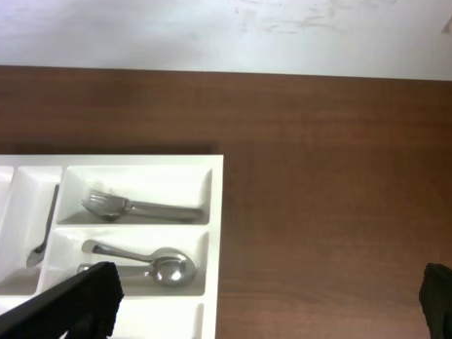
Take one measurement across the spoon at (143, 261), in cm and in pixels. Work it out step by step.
Actual span ≈ 19.3 cm
Edge pixels: (82, 247), (194, 273)
Span in pixels = √((194 − 82)² + (273 − 247)²) = 115 px
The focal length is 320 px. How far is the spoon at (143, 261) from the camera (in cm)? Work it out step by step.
Distance = focal length × actual span ÷ span in pixels = 320 × 19.3 ÷ 115 = 53.7 cm
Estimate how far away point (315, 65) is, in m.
0.619
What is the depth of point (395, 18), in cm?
50.2
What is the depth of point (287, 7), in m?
0.492
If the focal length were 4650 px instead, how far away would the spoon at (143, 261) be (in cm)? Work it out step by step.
Distance = focal length × actual span ÷ span in pixels = 4650 × 19.3 ÷ 115 = 780.4 cm
